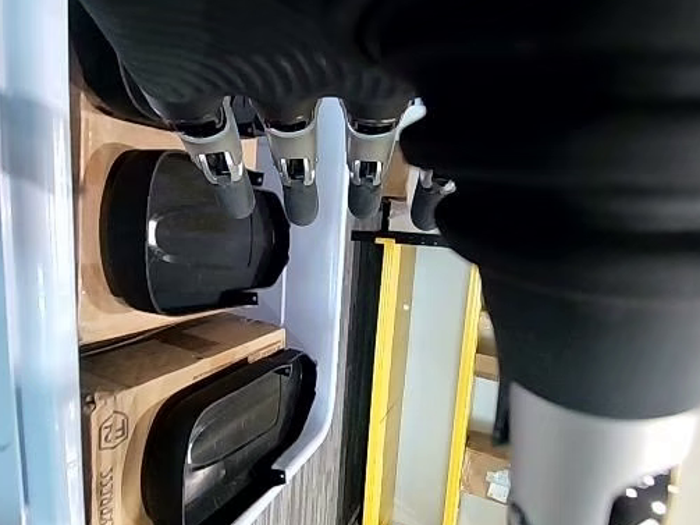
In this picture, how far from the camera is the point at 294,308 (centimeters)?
58.4 centimeters
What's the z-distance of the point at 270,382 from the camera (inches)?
17.9 inches
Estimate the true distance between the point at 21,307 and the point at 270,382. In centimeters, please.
27.2 centimeters
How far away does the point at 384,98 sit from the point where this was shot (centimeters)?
10.2 centimeters
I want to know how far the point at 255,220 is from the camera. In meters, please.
0.503 meters
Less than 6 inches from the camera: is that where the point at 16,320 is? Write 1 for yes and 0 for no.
0
